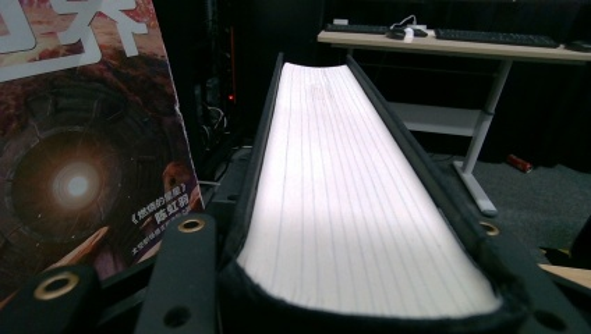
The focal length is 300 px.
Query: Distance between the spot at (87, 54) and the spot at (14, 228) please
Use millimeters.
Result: About 79 millimeters.
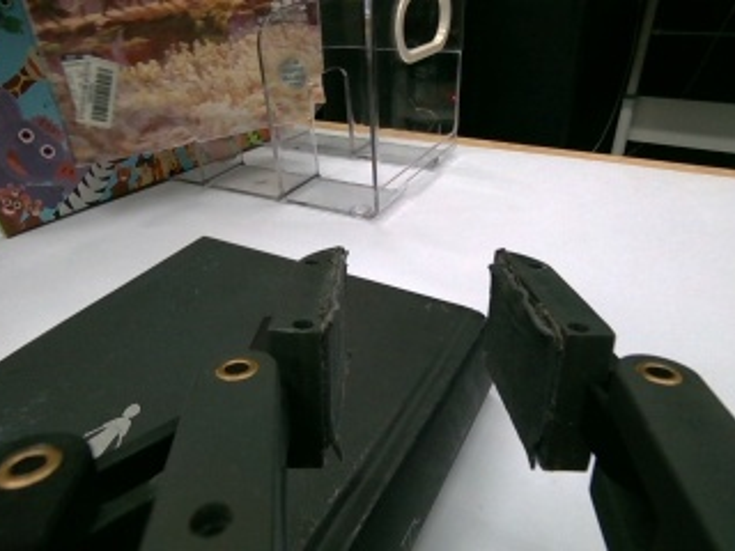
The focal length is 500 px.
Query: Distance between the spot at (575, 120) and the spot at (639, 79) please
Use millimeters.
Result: About 275 millimeters.
